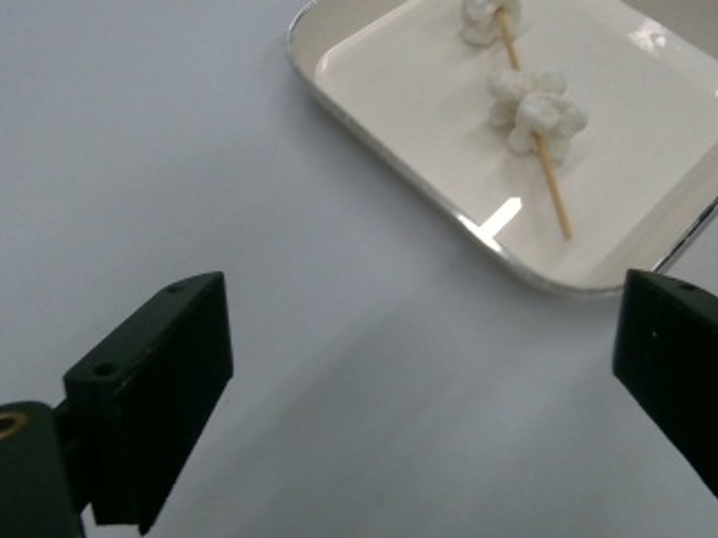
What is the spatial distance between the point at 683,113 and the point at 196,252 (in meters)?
0.186

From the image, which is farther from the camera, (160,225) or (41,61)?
(41,61)

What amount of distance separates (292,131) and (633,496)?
0.516 ft

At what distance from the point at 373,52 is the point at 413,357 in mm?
123

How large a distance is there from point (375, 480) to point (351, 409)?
2.0cm

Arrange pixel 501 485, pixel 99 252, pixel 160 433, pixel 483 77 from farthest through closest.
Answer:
1. pixel 483 77
2. pixel 99 252
3. pixel 501 485
4. pixel 160 433

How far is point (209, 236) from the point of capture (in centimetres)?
16.1

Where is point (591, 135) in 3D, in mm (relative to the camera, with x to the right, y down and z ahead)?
(86, -49, 176)

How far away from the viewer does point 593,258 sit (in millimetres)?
156

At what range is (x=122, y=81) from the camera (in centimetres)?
18.9

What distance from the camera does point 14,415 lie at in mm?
64

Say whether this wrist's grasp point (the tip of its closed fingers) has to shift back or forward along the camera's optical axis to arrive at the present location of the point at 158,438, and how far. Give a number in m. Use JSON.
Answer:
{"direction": "back", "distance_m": 0.040}

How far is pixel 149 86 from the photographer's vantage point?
7.42 inches

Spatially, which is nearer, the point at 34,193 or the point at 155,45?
the point at 34,193

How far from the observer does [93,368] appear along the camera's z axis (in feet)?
0.215

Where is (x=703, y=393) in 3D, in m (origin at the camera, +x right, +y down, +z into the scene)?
(0.054, 0.020, 0.075)

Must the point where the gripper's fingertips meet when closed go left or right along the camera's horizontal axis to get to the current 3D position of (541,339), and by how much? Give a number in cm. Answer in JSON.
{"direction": "right", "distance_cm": 4.3}

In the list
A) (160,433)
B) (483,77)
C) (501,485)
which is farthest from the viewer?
(483,77)

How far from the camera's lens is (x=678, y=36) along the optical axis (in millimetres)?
198

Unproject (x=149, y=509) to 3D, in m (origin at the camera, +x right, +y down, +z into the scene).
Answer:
(-0.031, 0.035, 0.072)

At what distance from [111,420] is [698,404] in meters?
0.087

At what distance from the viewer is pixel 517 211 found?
0.163 m

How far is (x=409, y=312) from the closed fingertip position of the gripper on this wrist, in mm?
37

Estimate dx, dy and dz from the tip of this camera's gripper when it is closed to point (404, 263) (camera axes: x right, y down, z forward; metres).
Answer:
(0.002, -0.009, 0.043)

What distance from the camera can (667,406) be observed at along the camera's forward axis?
0.272ft

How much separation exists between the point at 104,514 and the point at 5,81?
0.188 meters

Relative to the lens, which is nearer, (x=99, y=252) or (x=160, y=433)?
(x=160, y=433)
